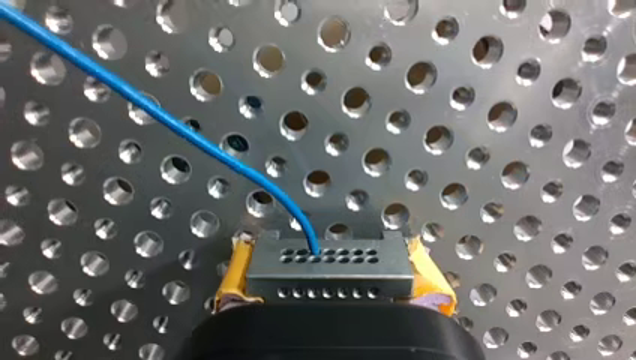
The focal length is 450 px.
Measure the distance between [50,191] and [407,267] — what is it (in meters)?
0.113

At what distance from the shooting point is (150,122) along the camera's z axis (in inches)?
5.38

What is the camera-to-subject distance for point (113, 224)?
0.150 m

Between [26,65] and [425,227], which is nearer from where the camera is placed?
[26,65]

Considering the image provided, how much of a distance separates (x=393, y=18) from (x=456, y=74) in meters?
0.025

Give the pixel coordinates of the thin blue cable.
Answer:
(173, 128)

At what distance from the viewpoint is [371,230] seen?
0.152 meters

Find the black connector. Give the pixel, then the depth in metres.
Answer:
[330, 263], 0.116 metres

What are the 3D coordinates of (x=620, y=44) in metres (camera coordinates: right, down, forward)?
(0.088, -0.044, 0.133)

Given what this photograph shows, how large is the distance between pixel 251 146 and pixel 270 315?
0.231 ft

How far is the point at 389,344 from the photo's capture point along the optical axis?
0.075 m

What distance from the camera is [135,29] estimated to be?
12.7 cm

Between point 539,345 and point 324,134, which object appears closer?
point 324,134

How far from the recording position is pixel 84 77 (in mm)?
131

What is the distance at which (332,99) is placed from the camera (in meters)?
0.136

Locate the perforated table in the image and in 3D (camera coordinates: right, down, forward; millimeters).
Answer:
(486, 150), at (53, -13, 143)

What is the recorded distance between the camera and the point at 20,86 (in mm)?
132

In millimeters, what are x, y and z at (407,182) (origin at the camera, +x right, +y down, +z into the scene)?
(28, -3, 146)

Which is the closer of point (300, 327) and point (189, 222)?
point (300, 327)
